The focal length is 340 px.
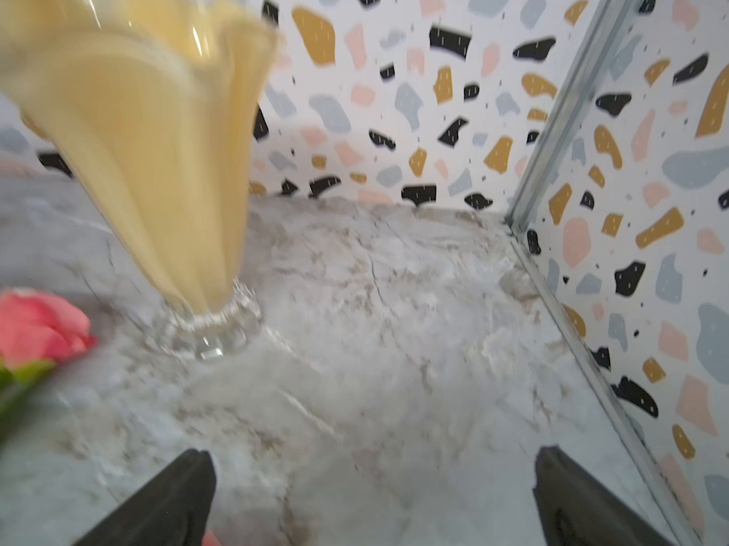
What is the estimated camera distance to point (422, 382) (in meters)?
0.307

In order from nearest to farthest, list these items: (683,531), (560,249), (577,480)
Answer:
(577,480) < (683,531) < (560,249)

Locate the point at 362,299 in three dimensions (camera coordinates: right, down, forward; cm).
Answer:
(-0.2, 2.7, 36.9)

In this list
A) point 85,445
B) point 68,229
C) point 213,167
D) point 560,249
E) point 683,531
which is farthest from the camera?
point 560,249

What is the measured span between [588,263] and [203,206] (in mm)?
445

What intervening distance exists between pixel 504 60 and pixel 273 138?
317mm

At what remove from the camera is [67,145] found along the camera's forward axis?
0.516 feet

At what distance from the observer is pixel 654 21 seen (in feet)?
1.160

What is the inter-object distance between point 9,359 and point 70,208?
23.5 cm

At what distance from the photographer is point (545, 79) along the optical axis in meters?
0.439

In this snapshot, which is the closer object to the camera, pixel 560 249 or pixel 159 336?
pixel 159 336

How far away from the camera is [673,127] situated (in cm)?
33.1

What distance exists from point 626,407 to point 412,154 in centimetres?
39.5

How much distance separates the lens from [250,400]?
27.6 cm

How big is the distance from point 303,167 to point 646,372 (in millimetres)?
479

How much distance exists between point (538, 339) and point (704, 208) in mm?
183

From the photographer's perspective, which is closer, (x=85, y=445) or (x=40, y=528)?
(x=40, y=528)

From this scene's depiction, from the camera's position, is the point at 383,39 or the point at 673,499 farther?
the point at 383,39

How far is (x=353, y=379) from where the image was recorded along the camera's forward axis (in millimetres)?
301

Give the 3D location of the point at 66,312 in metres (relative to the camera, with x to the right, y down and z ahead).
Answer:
(-0.228, 0.028, 0.266)

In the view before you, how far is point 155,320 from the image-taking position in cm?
31.5

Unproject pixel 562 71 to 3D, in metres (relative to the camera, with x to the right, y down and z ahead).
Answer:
(0.258, -0.245, 0.434)

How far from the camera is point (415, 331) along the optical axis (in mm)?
347
